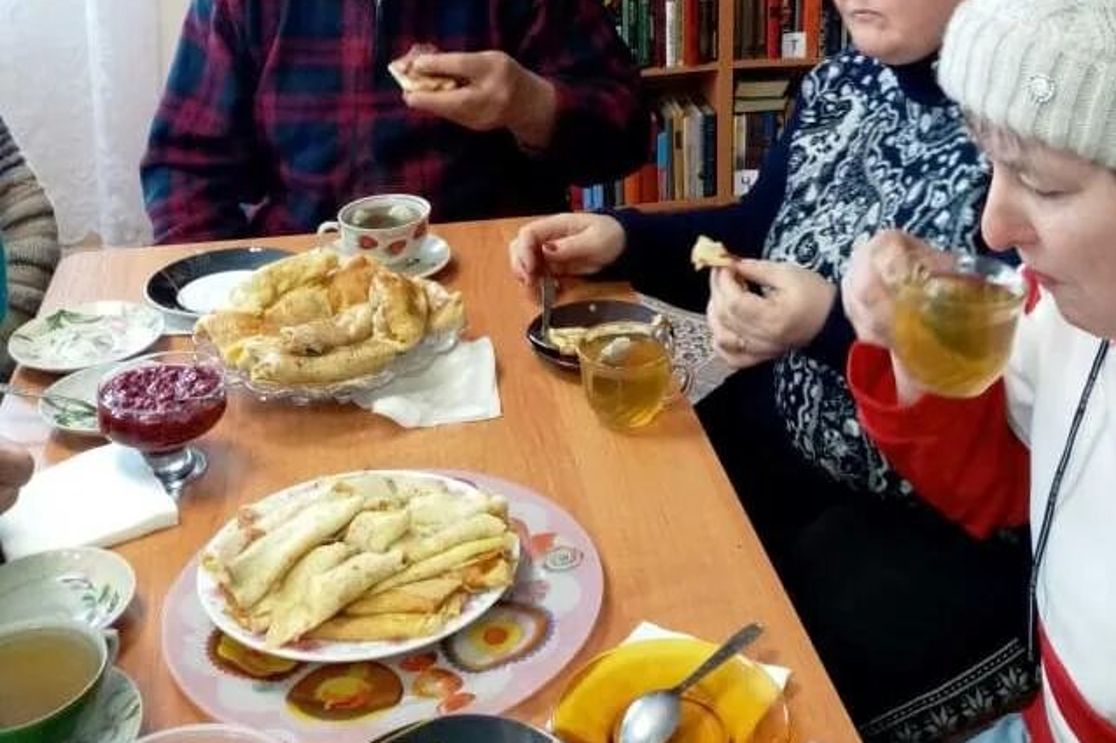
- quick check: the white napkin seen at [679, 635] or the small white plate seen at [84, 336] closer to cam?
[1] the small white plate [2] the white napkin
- [2]
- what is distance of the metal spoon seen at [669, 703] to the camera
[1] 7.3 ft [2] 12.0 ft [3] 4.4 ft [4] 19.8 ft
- [3]
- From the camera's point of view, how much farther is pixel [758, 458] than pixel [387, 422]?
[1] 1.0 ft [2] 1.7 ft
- [1]
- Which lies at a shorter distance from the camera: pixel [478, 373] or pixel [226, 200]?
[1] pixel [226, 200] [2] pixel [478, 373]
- [2]
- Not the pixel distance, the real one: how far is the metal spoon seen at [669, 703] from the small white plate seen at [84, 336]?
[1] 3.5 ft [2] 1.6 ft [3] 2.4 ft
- [3]
